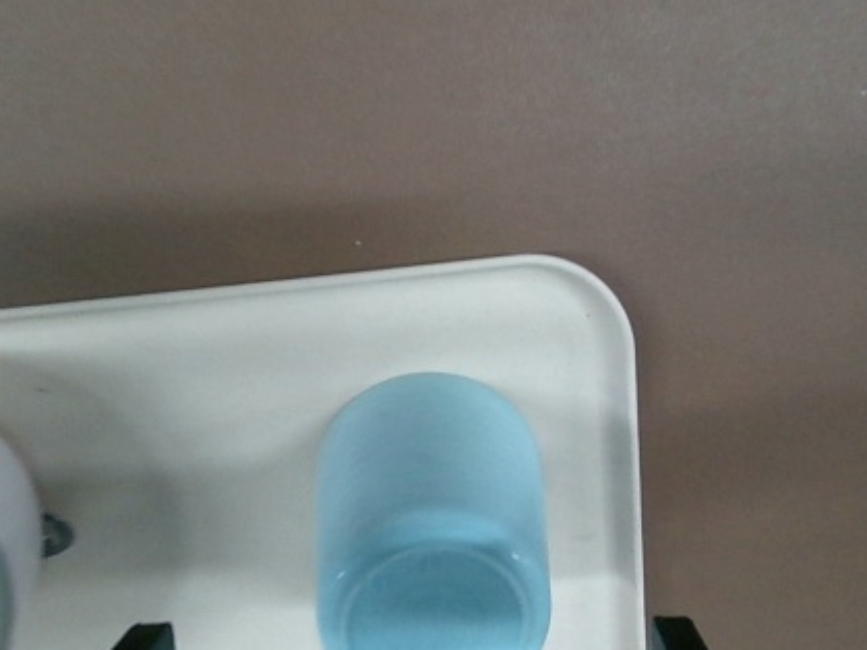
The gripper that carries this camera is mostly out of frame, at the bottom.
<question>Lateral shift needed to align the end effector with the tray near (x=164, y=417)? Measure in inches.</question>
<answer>Left 3in.</answer>
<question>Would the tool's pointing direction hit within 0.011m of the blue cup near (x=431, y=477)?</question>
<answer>No.</answer>
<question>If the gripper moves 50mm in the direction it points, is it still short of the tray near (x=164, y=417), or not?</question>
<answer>Yes.</answer>
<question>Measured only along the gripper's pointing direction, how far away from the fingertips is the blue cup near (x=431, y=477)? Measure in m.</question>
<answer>0.04m.</answer>
